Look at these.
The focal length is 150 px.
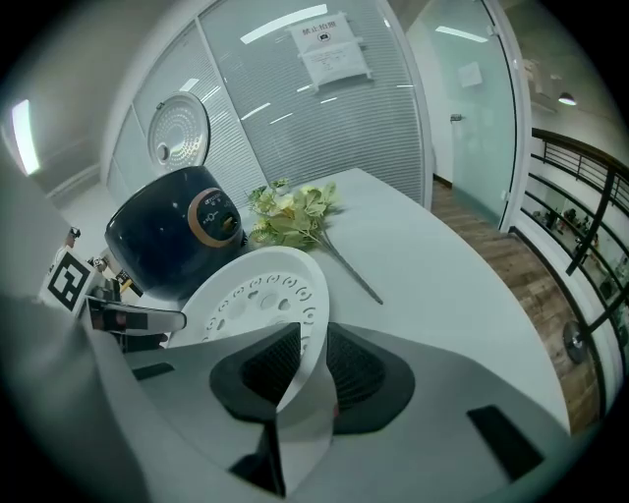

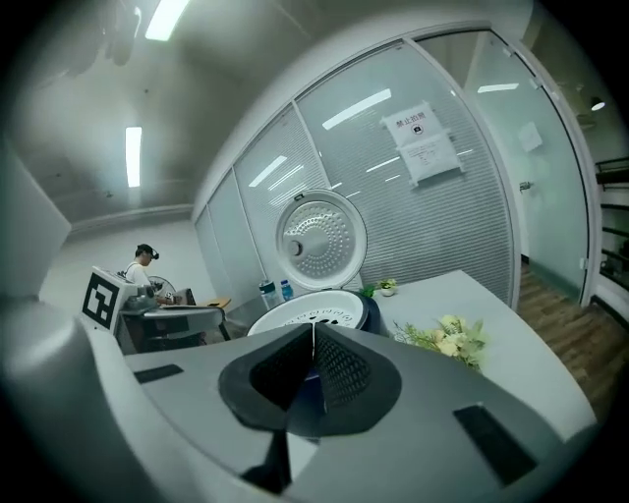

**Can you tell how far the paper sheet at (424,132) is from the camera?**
61.2 centimeters

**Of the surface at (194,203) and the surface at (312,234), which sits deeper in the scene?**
the surface at (194,203)

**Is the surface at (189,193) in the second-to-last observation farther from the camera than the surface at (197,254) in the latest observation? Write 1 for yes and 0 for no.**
0

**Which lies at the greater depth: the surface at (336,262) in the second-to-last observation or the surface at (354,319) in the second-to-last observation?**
the surface at (336,262) in the second-to-last observation

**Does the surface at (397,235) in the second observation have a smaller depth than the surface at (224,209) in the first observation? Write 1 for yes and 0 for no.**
0

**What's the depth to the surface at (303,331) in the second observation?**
9.6 centimeters

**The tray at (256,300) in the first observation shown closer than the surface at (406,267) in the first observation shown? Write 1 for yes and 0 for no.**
0

